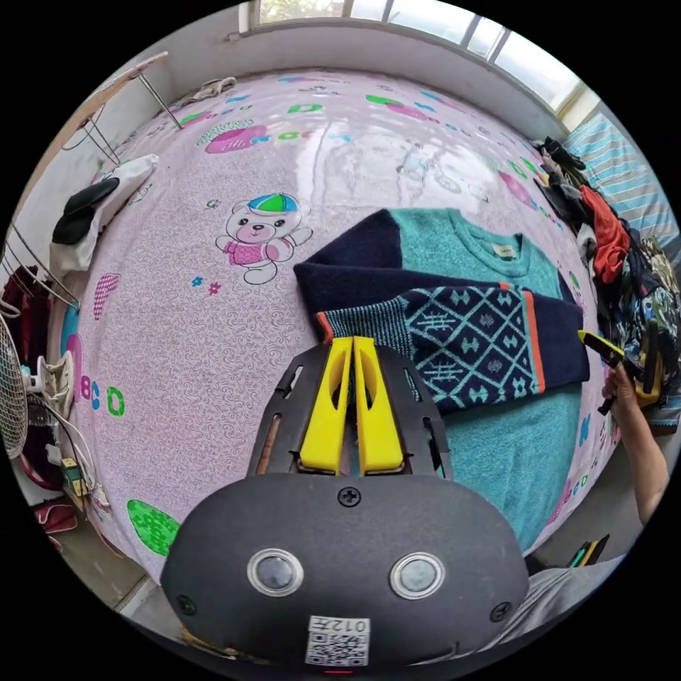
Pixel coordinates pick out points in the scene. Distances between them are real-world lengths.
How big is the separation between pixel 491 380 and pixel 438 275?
124mm

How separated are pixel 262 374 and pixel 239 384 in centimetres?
2.5

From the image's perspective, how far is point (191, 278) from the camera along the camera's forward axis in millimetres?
182

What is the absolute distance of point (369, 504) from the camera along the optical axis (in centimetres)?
4.5

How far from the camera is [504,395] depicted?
6.63 inches

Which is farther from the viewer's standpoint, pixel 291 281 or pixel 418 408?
pixel 291 281

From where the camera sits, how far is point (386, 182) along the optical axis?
8.86 inches

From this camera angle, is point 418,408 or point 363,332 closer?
point 418,408

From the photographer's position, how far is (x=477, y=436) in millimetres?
178

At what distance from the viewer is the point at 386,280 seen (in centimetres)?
17.6

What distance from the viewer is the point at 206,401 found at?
0.17m

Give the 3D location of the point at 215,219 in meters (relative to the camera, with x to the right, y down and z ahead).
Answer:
(-0.164, -0.164, 0.195)

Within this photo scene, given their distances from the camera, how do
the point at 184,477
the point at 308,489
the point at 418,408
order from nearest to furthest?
the point at 308,489 < the point at 418,408 < the point at 184,477

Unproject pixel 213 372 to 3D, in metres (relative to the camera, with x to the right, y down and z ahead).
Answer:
(-0.125, 0.025, 0.169)

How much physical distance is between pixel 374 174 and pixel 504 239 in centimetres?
22.3

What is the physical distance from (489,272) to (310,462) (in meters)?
0.28

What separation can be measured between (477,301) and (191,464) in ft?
1.17

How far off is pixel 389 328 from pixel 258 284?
0.441ft

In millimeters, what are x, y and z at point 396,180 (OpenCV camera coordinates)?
(80, -245, 229)

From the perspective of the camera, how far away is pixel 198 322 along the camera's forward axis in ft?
0.58

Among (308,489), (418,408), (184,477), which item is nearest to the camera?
(308,489)

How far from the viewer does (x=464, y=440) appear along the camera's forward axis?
0.18 metres

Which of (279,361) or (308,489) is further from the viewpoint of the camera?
(279,361)
